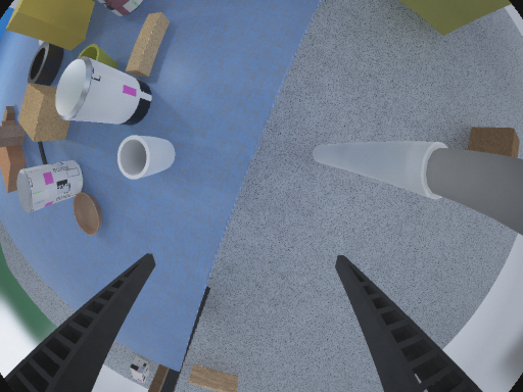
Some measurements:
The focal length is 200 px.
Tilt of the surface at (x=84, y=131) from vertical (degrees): 90
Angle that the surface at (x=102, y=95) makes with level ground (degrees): 90
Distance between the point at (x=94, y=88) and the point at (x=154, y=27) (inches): 5.5
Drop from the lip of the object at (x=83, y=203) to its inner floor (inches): 0.5
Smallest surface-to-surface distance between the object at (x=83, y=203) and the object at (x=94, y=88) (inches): 5.4
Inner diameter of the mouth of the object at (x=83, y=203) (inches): 3.0
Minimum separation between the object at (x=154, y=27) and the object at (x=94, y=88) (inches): 0.3
